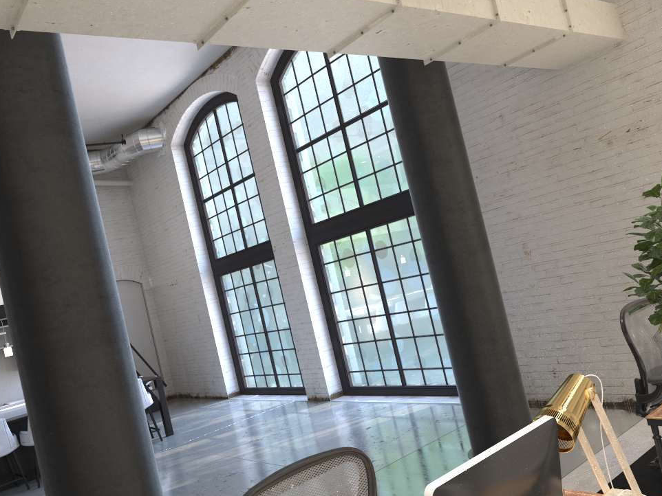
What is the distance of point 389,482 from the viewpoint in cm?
481

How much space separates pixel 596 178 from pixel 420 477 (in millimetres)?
2911

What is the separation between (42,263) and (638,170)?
175 inches

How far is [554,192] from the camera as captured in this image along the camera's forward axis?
5.56 meters

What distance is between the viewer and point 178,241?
37.9ft

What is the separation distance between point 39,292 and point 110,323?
1.16 ft

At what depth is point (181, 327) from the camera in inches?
473

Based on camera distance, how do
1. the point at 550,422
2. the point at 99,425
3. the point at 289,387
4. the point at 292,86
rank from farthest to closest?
the point at 289,387
the point at 292,86
the point at 99,425
the point at 550,422

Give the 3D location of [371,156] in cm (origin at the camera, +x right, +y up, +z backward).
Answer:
(52, 115, -773)

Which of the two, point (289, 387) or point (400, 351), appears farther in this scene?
point (289, 387)

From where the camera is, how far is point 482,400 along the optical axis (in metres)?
4.75

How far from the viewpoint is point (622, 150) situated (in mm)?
5047

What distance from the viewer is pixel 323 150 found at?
845cm

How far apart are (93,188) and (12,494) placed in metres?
6.05

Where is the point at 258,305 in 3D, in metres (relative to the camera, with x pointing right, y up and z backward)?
(-1.22, -0.97, -10.27)

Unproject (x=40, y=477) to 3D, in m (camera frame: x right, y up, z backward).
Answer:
(-3.85, -3.04, -8.03)

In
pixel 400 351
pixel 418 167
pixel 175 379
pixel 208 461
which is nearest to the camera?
pixel 418 167

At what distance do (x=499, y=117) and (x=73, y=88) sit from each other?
6658 mm

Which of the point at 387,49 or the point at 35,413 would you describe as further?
the point at 387,49

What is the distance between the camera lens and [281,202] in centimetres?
881

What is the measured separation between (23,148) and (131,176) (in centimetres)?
1033

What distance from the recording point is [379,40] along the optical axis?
145 inches

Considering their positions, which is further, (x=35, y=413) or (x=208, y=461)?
(x=208, y=461)
